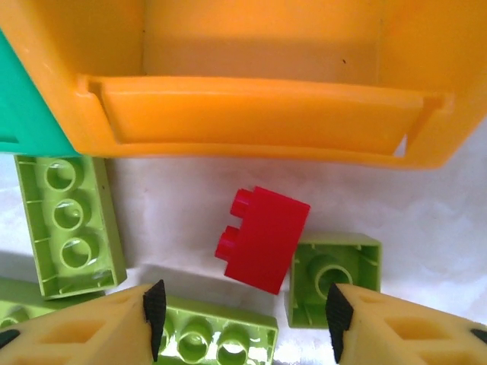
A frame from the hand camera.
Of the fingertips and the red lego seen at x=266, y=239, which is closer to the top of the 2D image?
the red lego seen at x=266, y=239

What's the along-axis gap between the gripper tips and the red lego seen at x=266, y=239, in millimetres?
about 11 mm

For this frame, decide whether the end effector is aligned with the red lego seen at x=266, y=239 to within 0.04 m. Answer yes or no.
yes

